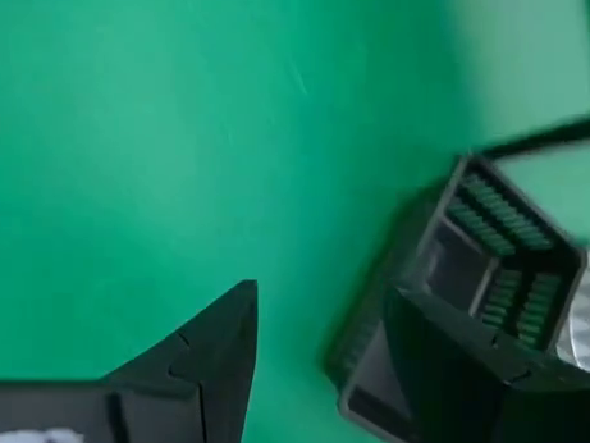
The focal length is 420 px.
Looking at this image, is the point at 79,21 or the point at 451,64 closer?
the point at 79,21

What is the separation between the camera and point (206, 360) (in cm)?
6.3

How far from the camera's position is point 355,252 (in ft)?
0.832

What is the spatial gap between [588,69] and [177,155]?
1.171 feet

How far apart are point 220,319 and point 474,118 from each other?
280 mm

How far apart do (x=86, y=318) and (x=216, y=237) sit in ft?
0.241

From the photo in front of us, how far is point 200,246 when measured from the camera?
0.706ft

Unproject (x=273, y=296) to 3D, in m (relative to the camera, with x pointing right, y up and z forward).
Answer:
(-0.012, -0.041, 0.230)

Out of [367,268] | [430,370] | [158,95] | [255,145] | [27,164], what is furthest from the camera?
[367,268]

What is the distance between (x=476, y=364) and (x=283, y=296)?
17.2 cm

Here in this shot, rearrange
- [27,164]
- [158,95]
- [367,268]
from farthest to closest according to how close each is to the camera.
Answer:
[367,268] > [158,95] > [27,164]

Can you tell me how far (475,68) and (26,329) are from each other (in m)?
0.323

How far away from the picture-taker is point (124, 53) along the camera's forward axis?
0.206 m

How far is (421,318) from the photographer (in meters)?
0.084

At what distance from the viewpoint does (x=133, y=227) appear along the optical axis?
202mm

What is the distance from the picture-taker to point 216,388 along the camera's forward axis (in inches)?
2.53

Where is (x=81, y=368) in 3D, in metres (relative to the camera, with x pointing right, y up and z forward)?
(-0.100, -0.068, 0.188)

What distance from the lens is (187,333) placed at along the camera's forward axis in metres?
0.072

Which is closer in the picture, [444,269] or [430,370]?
[430,370]

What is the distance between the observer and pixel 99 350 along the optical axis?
192 millimetres

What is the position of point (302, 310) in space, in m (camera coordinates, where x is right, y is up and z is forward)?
(0.004, -0.051, 0.237)

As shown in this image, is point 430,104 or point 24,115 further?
point 430,104

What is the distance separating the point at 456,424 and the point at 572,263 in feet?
0.770
